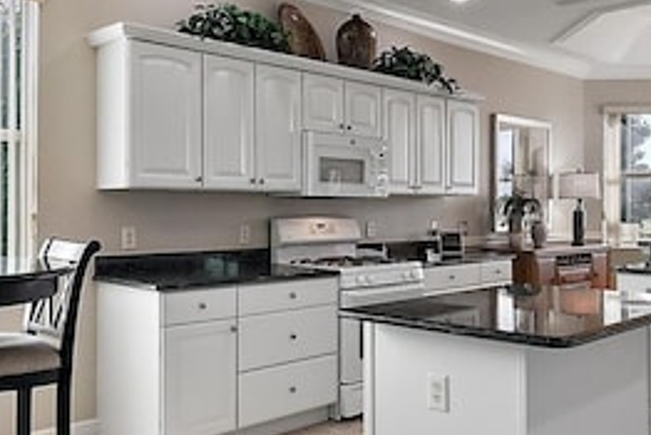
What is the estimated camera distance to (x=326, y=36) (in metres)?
5.23

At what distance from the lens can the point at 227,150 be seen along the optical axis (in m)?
4.14

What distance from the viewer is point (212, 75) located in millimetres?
4052

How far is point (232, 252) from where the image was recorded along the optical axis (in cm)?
457

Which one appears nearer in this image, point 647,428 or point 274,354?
point 647,428

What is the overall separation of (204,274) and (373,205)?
5.94ft

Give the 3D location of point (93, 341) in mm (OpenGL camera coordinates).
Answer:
(-1194, -634, -3876)

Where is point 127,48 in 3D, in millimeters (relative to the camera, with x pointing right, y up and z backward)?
(-971, 826, -3696)

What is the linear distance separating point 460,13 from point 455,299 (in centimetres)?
361

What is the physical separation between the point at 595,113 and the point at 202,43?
517 cm

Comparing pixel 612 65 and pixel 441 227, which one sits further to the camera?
pixel 612 65

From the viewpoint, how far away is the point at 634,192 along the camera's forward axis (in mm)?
7974

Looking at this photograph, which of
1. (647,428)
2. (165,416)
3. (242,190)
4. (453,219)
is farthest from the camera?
(453,219)

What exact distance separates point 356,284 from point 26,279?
248cm

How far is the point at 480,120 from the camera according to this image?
6620 mm

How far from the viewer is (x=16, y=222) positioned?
11.9ft

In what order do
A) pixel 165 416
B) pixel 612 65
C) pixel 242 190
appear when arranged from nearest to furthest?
pixel 165 416 < pixel 242 190 < pixel 612 65

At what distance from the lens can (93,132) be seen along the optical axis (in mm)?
3889

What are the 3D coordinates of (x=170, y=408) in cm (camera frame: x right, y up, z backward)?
(-72, -88, -352)

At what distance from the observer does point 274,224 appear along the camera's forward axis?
475 cm

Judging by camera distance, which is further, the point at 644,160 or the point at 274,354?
the point at 644,160

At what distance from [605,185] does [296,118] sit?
4.49 m

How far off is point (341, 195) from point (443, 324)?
253 cm
